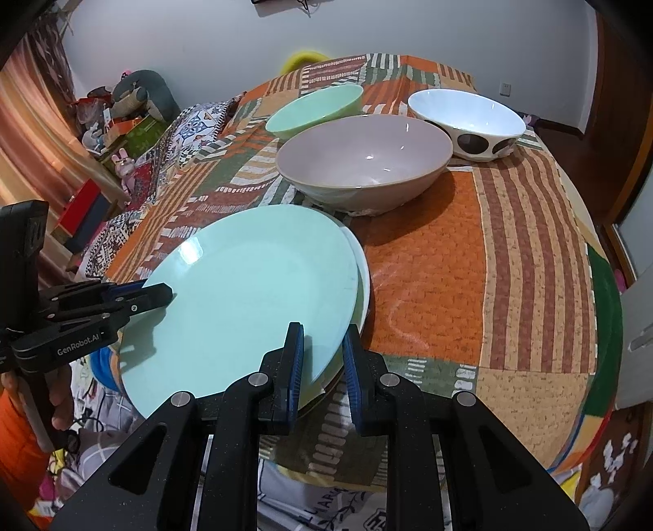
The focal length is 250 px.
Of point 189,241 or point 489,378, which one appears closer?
point 489,378

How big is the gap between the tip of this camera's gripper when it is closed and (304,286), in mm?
40

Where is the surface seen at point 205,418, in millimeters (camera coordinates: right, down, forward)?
(-36, 46, 63)

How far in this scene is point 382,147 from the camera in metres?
0.232

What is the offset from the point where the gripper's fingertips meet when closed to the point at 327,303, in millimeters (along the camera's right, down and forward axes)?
(3, -19, 10)

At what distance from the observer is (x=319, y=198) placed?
180 mm

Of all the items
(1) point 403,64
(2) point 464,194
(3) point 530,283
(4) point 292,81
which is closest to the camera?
(3) point 530,283

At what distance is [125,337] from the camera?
0.482 feet

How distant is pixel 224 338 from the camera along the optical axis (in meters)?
0.155

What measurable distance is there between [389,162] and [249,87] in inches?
58.62

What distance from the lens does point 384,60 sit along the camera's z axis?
1.638 feet

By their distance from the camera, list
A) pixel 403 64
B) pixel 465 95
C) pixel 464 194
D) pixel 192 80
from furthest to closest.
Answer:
pixel 192 80 > pixel 403 64 > pixel 465 95 > pixel 464 194

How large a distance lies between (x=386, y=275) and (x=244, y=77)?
1590 millimetres

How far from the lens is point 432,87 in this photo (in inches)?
15.73

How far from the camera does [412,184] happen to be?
0.151 m

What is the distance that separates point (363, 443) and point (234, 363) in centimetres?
9.0

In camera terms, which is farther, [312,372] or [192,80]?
[192,80]

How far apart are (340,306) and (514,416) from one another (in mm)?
132

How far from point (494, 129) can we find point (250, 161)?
1.121 ft

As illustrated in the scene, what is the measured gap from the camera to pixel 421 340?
13.9 cm

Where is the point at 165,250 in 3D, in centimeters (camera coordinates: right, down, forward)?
(-20.9, -2.8, 29.7)

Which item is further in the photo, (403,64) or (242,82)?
(242,82)

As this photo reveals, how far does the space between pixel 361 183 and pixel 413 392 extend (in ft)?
0.683

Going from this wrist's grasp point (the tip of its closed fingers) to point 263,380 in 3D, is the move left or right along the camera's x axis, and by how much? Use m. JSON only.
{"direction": "left", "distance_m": 0.020}

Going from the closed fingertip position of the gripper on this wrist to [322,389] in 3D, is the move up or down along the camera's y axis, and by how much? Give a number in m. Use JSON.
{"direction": "down", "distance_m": 0.022}

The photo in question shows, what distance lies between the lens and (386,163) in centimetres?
22.9

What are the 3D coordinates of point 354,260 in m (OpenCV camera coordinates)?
(0.019, -0.006, 0.141)
